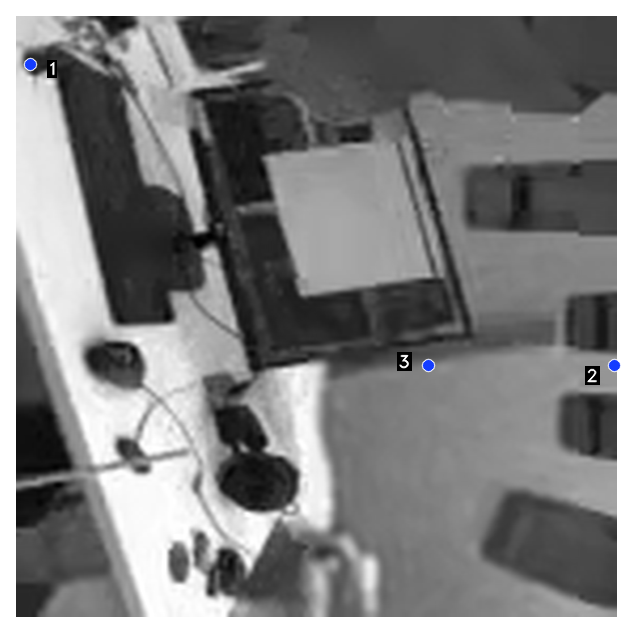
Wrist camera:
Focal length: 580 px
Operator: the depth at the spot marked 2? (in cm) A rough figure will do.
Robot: 250
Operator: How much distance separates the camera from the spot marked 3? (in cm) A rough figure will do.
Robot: 255
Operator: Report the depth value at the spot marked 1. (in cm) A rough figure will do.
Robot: 83
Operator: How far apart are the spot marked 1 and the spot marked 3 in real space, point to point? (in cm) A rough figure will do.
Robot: 194
